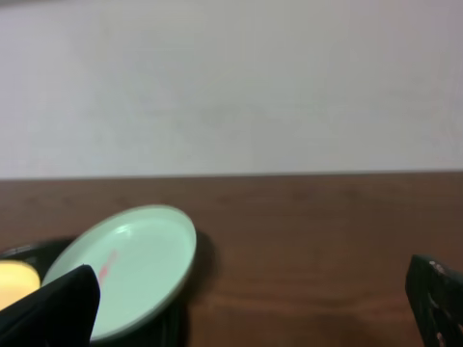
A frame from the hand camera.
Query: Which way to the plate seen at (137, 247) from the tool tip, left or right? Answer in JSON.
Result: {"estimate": "left"}
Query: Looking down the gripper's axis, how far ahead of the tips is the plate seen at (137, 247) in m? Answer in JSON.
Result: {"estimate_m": 0.256}
